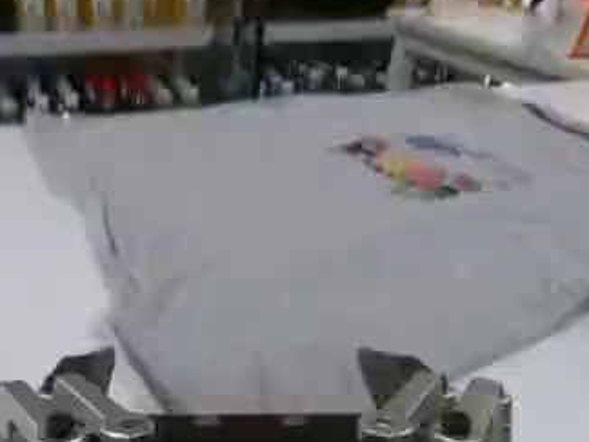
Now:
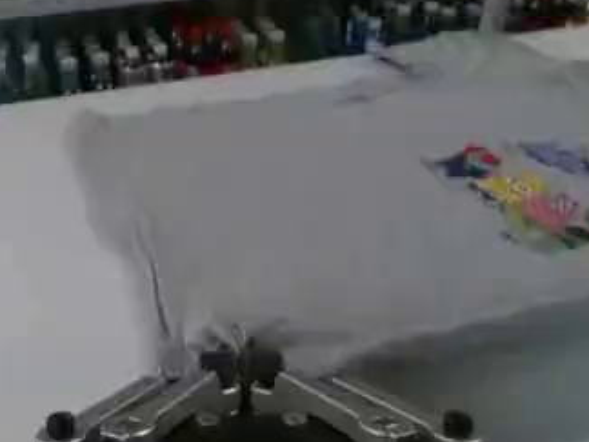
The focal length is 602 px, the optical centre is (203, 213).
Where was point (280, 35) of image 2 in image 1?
[194, 92]
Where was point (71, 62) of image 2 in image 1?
out of view
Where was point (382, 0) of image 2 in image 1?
[295, 64]
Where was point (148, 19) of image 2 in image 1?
[59, 70]
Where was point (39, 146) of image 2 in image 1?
out of view
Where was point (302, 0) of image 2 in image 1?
[215, 62]
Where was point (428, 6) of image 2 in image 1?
[338, 72]
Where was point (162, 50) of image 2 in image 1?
[74, 100]
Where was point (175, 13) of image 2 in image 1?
[88, 66]
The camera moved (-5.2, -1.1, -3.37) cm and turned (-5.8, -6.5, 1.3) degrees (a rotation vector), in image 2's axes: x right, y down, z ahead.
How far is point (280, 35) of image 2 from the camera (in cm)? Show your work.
Match in image 1: (194, 92)
Lens distortion: small
Without the rotation = (194, 92) rotated by (5.8, 6.5, -1.3) degrees = (260, 26)
Shift in x = 260 - 280 = -20 px
Pixels from centre = 260 - 203 = 57 px
Depth = (focal length * move right - pixels from centre * move ahead) / shift = (602 * (-5.2) - 57 * (-3.37)) / (-20) = (-3130.4 - (-192.09)) / (-20) = -2938.31 / (-20) = 146.9 cm
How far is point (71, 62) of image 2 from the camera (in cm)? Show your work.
Match in image 1: out of view, so can't triangulate
Estimated depth: about 134.5 cm
